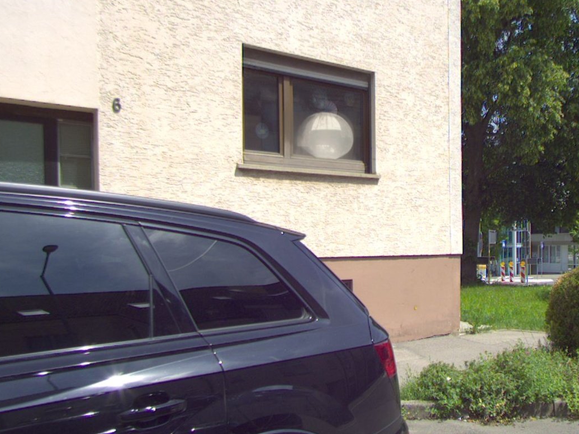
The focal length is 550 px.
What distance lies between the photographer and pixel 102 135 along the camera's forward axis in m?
5.72

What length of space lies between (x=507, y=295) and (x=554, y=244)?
154 feet

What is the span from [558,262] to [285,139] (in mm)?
54983

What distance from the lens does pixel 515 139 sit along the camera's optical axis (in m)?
16.4

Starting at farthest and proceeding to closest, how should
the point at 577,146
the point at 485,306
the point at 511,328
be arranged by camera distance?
1. the point at 577,146
2. the point at 485,306
3. the point at 511,328

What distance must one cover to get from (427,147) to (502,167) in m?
13.8

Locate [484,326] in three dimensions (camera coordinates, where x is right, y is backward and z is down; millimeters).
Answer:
(3194, -8761, 1715)

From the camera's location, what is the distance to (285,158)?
6.89 meters

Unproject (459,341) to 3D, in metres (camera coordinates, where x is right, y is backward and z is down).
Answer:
(2.40, -7.60, 1.69)

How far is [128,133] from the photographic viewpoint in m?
5.84

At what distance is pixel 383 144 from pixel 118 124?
3.49 metres

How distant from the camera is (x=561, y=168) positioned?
1728 cm

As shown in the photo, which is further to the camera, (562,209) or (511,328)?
(562,209)

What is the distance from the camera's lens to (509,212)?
67.1 ft

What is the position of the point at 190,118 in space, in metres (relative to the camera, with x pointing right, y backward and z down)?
(-1.05, -6.18, -1.02)

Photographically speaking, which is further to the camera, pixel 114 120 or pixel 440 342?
pixel 440 342

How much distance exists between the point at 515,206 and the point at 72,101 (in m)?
16.6

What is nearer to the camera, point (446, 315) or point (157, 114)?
point (157, 114)

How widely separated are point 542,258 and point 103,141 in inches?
2015

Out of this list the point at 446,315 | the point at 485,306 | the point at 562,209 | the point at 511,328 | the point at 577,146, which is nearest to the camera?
the point at 446,315

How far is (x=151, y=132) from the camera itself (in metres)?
5.94

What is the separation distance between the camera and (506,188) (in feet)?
65.4

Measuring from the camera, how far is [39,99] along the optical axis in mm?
5427
